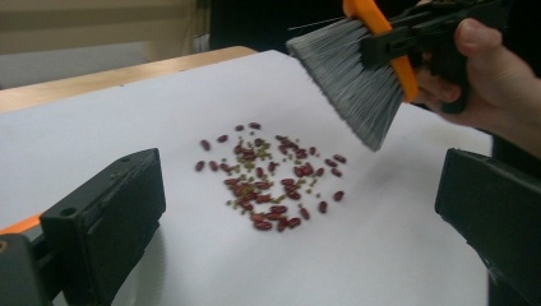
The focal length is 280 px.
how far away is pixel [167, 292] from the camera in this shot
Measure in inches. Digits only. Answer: 7.5
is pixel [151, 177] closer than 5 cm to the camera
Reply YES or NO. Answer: NO
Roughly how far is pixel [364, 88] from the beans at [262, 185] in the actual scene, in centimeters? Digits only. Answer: 13.6
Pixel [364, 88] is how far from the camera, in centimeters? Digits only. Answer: 23.9
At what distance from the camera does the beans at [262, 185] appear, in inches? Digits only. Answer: 11.4
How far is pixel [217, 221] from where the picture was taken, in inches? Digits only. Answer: 9.7
